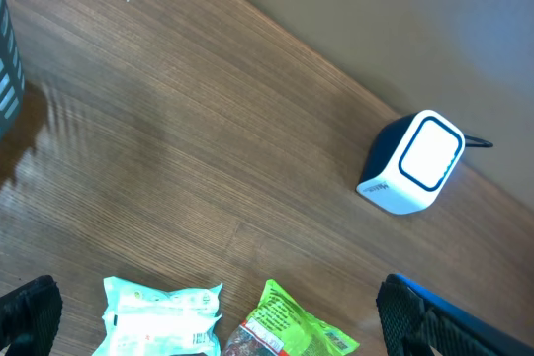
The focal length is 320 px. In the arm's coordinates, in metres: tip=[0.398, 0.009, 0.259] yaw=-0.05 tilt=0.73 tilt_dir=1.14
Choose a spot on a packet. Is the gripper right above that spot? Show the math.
Packet: pixel (159, 321)
Where the gripper would land: (140, 258)
Error right in the image ≈ 0.020 m
Error up in the image ≈ -0.059 m
Image right, in the arm's axes = (cos(yaw), sin(yaw)) = (cos(-0.05), sin(-0.05)) = (0.999, -0.050)
Image up, in the arm's axes = (-sin(yaw), cos(yaw)) = (0.050, 0.999)
Move = error right * image right + error up * image up = 0.020 * (0.999, -0.050) + (-0.059) * (0.050, 0.999) = (0.017, -0.060) m
Goal = tip + move = (0.398, 0.009) + (0.017, -0.060) = (0.415, -0.051) m
Length of the move = sqrt(0.017^2 + (-0.060)^2) = 0.062 m
Lined up (within 0.02 m)? 0.062 >= 0.02, so no
